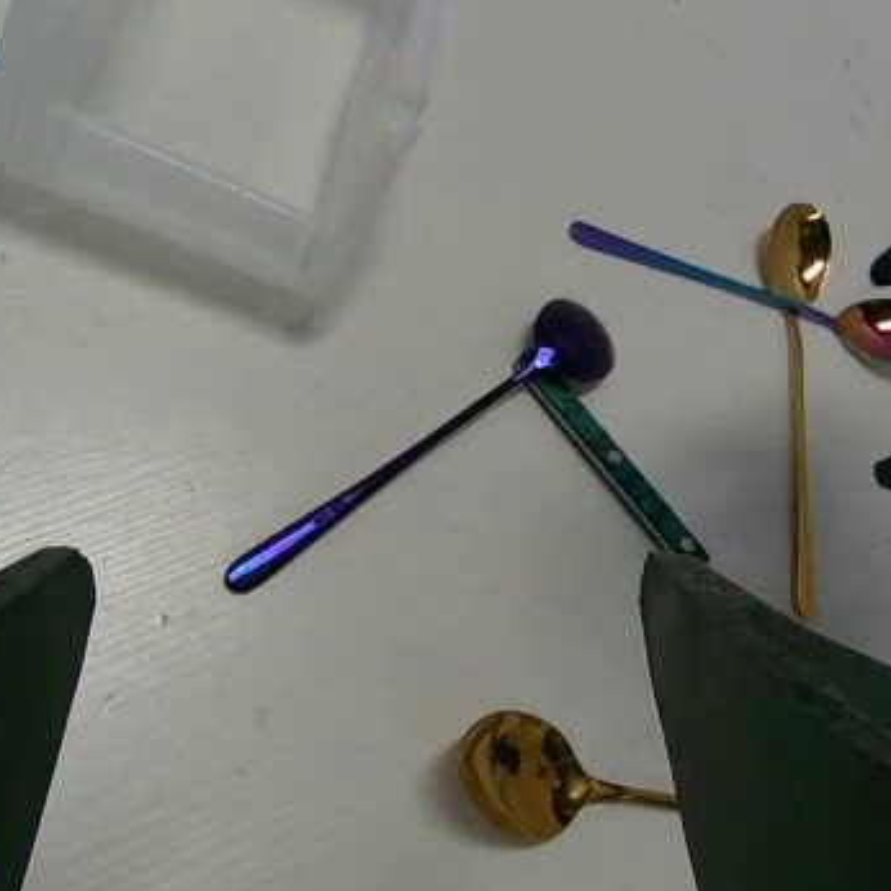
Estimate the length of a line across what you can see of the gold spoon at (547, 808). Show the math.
Physical span: about 3.2 cm
Edges: (529, 840), (577, 761)
Apparent span = sqrt((577 - 529)^2 + (840 - 761)^2) = 92 px
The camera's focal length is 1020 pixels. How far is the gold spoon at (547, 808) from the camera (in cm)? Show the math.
Depth = focal length * physical span / apparent span = 1020 * 3.2 / 92 = 35.5 cm
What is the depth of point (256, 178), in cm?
40.1
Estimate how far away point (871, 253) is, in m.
0.544
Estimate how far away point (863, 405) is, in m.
0.500
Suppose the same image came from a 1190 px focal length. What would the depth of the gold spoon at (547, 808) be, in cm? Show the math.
Depth = focal length * physical span / apparent span = 1190 * 3.2 / 92 = 41.4 cm
